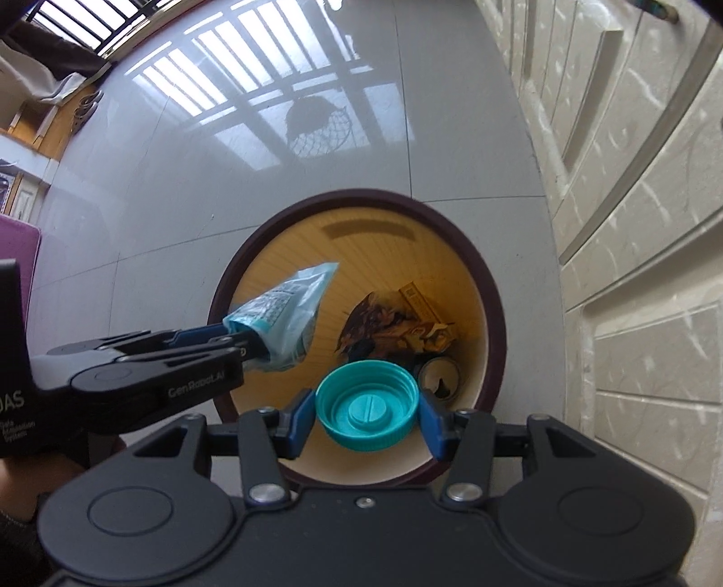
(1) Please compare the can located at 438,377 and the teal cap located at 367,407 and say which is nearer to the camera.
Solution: teal cap
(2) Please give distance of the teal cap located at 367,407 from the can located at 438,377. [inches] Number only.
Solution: 10.0
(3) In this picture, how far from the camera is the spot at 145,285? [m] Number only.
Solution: 0.678
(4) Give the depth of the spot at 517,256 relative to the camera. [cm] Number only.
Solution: 46.5
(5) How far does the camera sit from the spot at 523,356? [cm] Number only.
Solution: 44.1
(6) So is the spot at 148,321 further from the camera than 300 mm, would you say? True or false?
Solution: true
